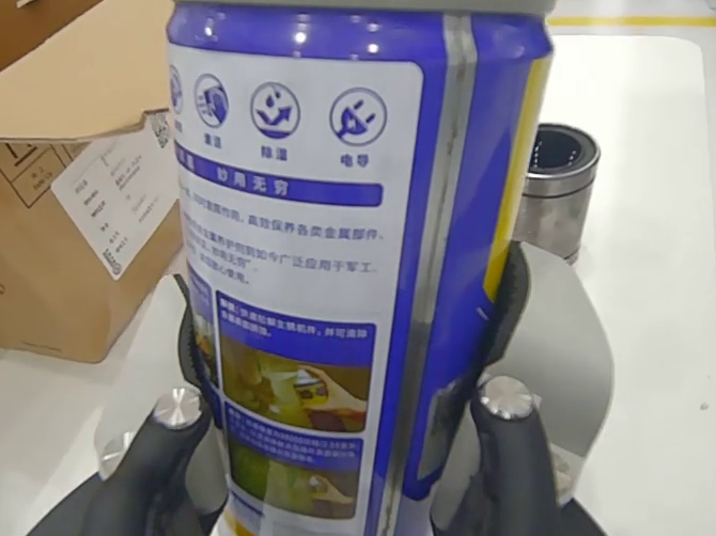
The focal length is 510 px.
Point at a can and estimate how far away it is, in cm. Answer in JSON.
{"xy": [361, 60], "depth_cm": 6.3}
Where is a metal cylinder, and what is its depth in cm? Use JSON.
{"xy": [560, 177], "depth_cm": 24.0}
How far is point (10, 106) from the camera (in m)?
0.197
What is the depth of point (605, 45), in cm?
45.8
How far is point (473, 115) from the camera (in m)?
0.069
